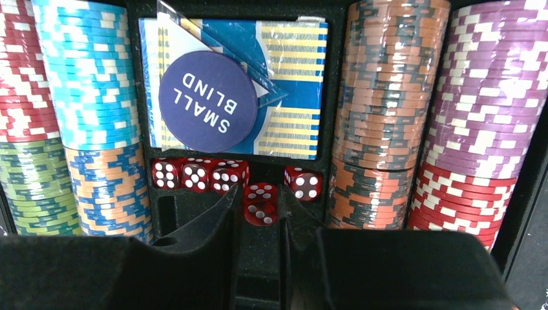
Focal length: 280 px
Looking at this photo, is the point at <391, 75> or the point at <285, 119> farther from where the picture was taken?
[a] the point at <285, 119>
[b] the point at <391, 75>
a
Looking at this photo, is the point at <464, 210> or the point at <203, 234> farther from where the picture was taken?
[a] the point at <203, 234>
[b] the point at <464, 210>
b
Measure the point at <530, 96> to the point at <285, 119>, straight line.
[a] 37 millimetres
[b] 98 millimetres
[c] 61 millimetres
b
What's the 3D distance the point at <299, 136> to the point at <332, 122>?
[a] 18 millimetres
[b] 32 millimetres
a
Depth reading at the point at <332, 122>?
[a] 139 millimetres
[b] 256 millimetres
a
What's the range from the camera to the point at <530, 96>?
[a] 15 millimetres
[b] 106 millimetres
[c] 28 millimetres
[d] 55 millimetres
b
